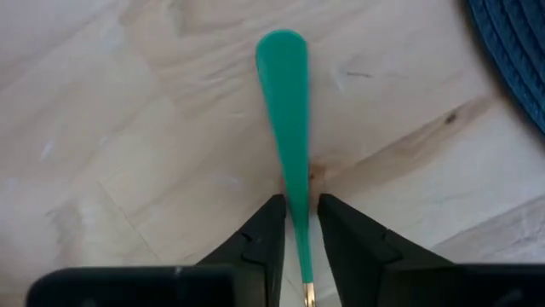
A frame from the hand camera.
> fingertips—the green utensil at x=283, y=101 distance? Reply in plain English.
I'd put it at 4.1 cm.
